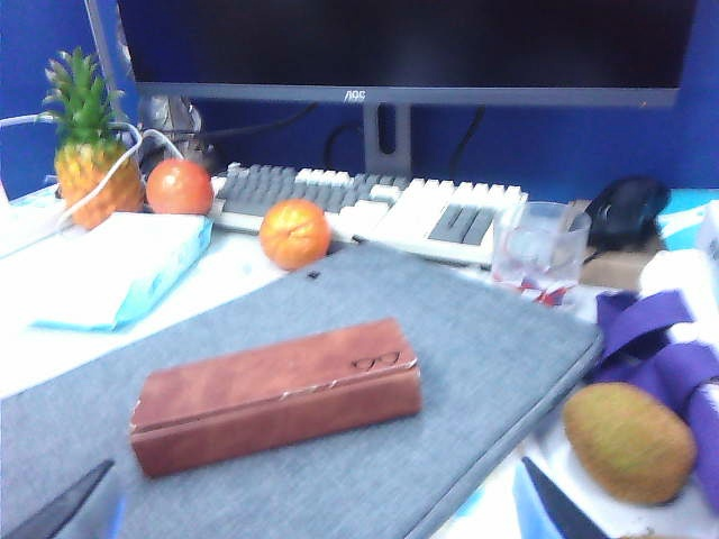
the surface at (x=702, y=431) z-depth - 28 centimeters
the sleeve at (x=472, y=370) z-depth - 34 centimeters
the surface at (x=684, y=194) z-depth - 52 centimeters
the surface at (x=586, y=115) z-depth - 59 centimeters
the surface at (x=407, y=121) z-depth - 65 centimeters
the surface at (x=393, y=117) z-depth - 65 centimeters
